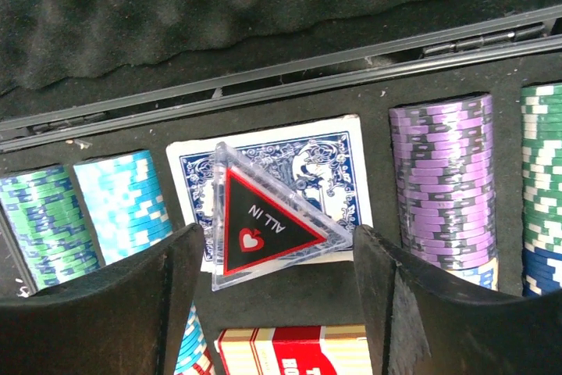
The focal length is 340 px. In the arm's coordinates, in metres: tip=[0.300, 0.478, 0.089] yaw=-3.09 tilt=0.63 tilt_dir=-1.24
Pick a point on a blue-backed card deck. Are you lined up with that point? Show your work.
Blue-backed card deck: at (311, 155)
Going straight down, the gripper lands at: (276, 230)
Gap right in the picture ≈ 0.014 m
Gap up in the picture ≈ 0.032 m
Picture right, in the arm's axes = (cos(yaw), sin(yaw)) = (cos(-3.09), sin(-3.09)) = (-0.999, -0.052)
Picture up, in the arm's axes = (-sin(yaw), cos(yaw)) = (0.052, -0.999)
Move = gap right × picture right + gap up × picture up = 0.014 × (-0.999, -0.052) + 0.032 × (0.052, -0.999) = (-0.012, -0.033) m
New position = tip + move = (0.300, 0.478) + (-0.012, -0.033) = (0.288, 0.445) m
Length of the move = √((-0.012)² + (-0.033)²) = 0.035 m
Lined up (within 0.02 m)? 0.035 ≥ 0.02, so no
